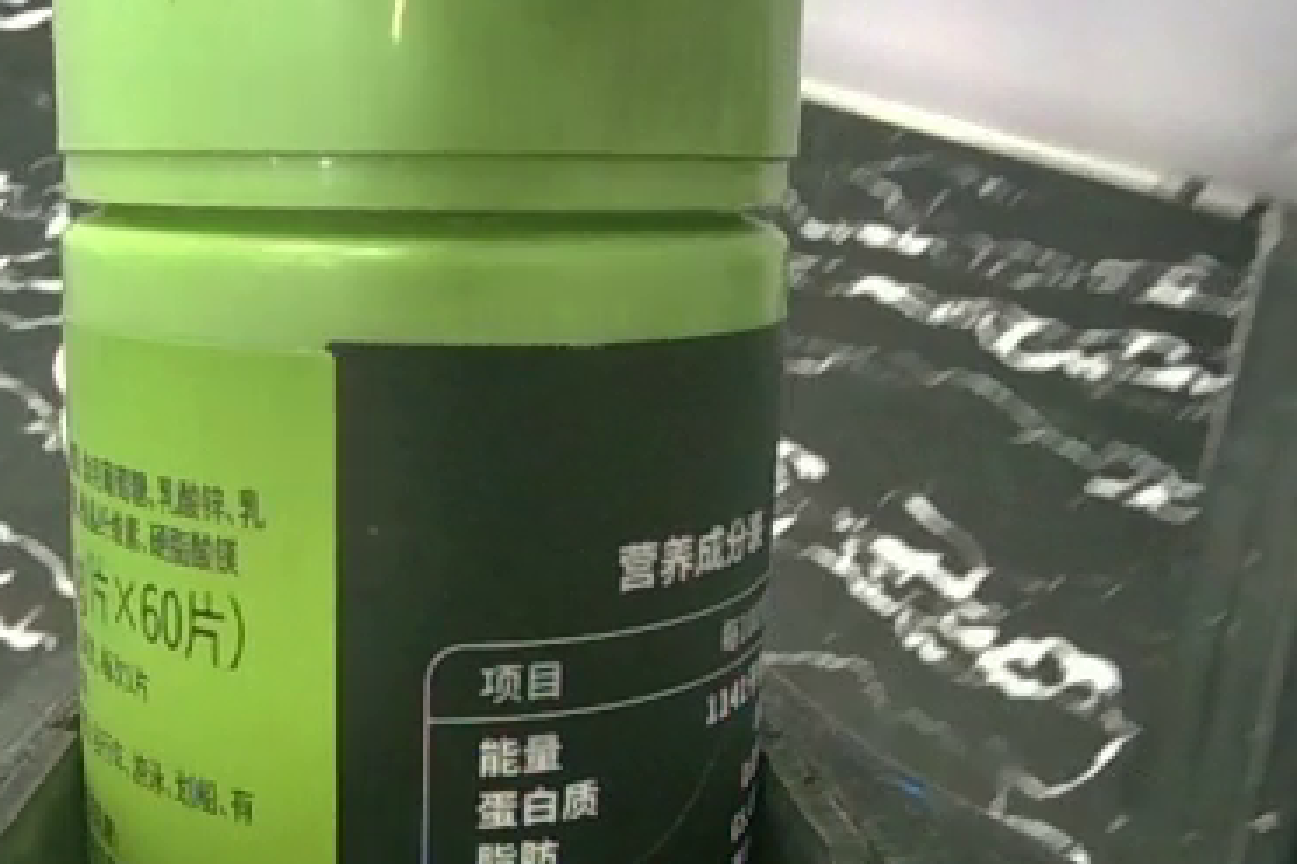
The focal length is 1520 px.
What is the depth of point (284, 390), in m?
0.086
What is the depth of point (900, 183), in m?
0.675
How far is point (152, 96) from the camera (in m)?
0.087
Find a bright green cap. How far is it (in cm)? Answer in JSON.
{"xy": [431, 50], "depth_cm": 8.1}
